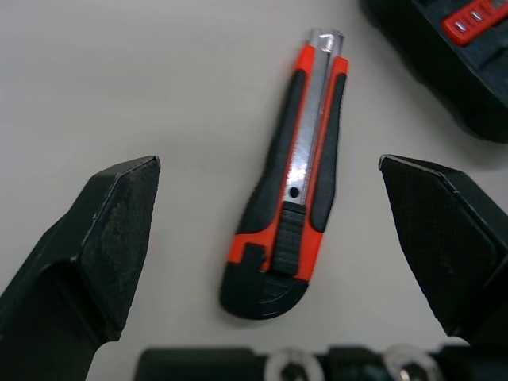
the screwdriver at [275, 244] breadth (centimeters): 3.4
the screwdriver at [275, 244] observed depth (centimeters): 13.4
